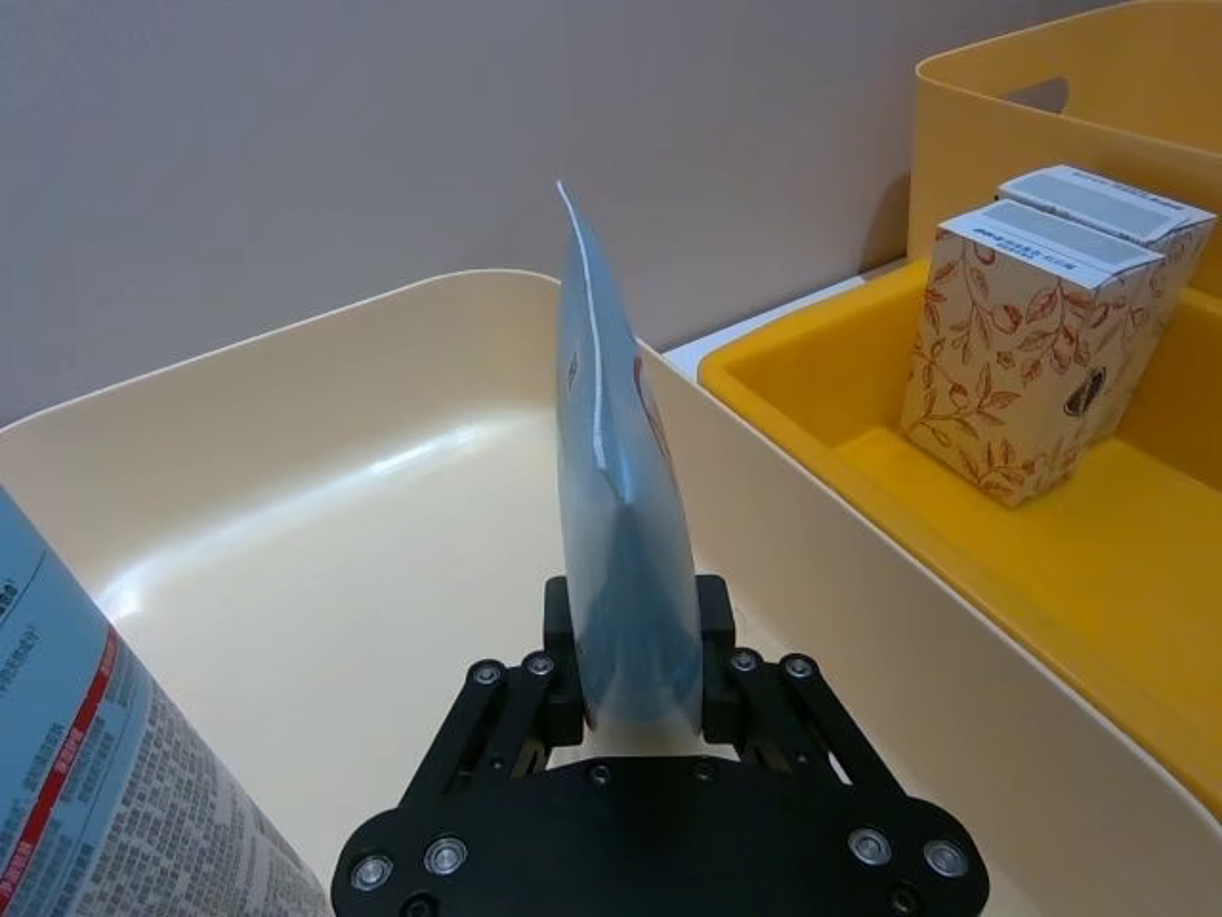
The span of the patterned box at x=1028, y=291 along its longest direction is 10 cm.
